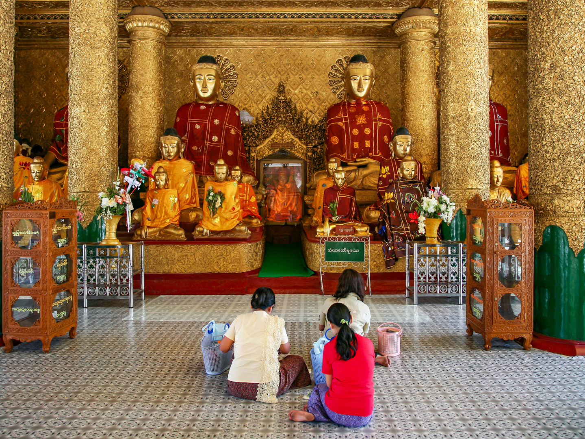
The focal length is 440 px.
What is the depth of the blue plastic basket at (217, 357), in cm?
300.2
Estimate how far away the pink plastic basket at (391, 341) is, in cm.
333.4
